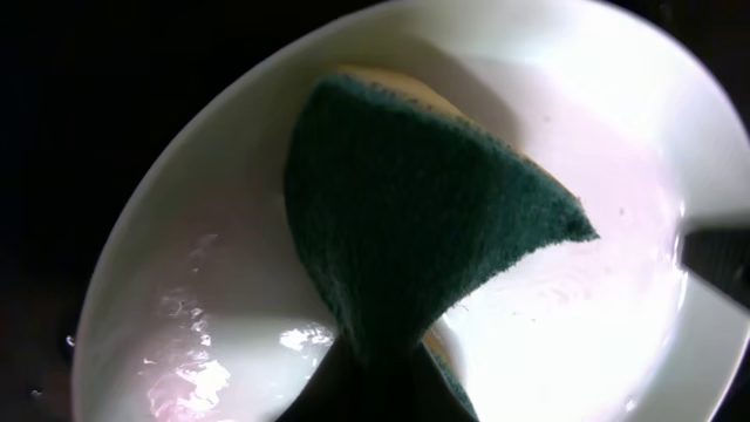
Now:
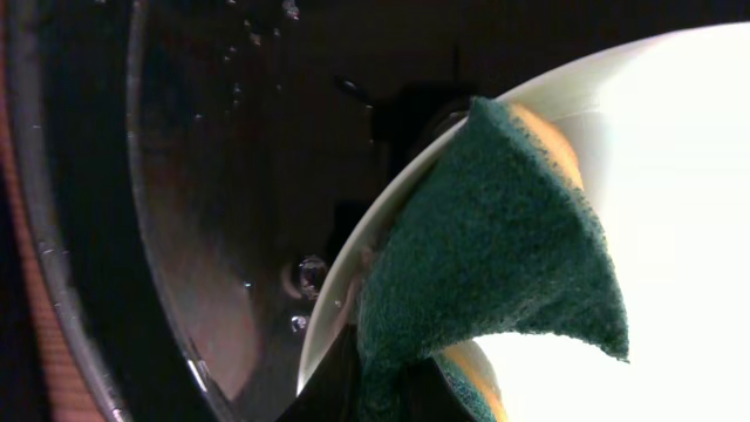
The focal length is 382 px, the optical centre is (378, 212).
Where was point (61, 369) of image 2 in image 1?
out of view
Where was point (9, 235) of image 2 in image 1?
out of view
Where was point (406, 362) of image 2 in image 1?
on the gripper
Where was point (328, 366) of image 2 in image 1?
on the gripper
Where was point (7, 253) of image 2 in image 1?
out of view
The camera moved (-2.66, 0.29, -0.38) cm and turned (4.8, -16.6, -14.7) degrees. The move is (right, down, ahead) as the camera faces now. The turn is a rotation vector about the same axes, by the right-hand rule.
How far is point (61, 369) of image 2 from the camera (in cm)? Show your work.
Match in image 1: out of view, so can't triangulate
Depth by eye ≈ 12.7 cm
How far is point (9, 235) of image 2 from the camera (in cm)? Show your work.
Match in image 1: out of view, so can't triangulate
Depth by eye ≈ 11.5 cm
